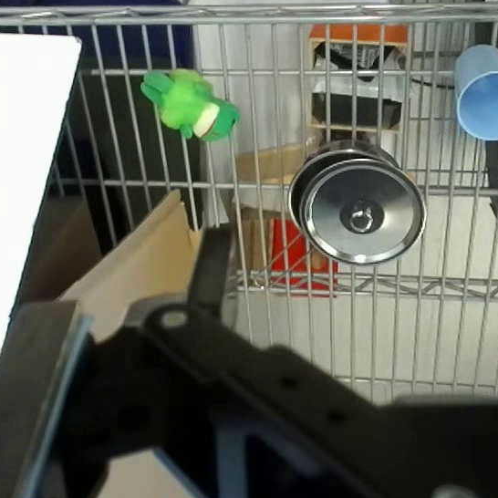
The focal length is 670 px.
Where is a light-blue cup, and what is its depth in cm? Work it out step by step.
Location: (492, 89)
Endpoints: (494, 47), (494, 140)
Apparent span = 140 - 47 = 93 px
Physical span ≈ 6.5 cm
Distance from the camera = focal length · physical span / apparent span = 670 · 6.5 / 93 = 46.8 cm
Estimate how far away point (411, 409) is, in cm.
9.3
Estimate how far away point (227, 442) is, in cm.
9.7
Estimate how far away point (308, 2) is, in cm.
88.1
